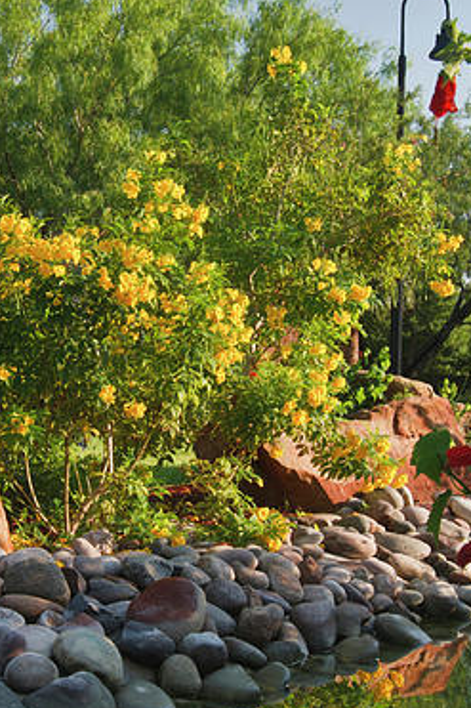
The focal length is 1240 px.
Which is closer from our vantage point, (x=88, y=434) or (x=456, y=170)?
(x=88, y=434)

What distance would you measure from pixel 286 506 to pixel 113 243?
305 centimetres

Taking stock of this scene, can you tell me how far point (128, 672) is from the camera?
5643 millimetres

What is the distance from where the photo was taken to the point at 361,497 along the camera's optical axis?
970 cm

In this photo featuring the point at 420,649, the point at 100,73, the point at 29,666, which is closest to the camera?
the point at 29,666

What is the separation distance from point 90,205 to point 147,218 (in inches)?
295

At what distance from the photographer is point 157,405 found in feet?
24.1

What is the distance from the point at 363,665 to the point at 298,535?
2002 millimetres

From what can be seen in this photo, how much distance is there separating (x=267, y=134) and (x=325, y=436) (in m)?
2.58

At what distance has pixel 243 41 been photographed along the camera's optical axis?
1941 cm

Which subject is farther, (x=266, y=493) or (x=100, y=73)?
(x=100, y=73)

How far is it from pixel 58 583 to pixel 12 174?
11.6 metres

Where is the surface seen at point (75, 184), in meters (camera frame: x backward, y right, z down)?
(-16.46, -2.12, -2.25)

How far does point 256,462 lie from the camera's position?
30.6ft

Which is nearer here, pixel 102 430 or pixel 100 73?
pixel 102 430

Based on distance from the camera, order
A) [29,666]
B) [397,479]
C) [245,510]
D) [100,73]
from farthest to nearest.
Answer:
[100,73] → [397,479] → [245,510] → [29,666]

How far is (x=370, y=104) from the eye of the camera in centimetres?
1883

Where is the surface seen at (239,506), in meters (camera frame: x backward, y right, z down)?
(-8.11, 0.02, 0.99)

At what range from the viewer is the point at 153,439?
7892mm

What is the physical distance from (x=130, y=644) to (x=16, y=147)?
11897 millimetres

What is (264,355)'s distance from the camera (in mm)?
8708

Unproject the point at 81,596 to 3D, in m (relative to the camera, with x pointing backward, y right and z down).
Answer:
(-6.09, -0.76, 1.20)

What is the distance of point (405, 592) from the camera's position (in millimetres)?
7749
